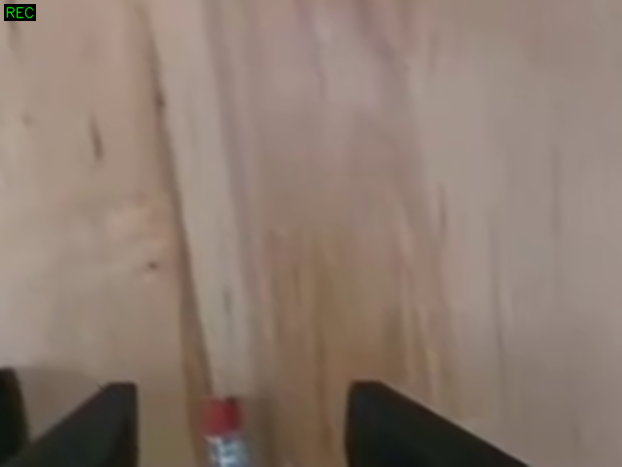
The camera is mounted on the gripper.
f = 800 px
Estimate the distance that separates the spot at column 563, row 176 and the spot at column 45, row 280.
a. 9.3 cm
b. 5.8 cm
a
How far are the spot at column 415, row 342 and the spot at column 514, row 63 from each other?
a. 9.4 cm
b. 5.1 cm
b
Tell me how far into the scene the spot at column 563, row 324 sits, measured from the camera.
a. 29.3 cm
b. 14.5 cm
b
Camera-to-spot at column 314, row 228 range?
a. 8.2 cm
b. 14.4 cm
b
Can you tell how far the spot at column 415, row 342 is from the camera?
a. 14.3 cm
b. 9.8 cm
a
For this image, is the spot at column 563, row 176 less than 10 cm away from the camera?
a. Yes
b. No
b
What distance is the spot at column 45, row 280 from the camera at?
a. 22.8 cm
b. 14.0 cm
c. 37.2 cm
b
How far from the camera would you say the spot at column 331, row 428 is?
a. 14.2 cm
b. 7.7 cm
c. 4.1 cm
a
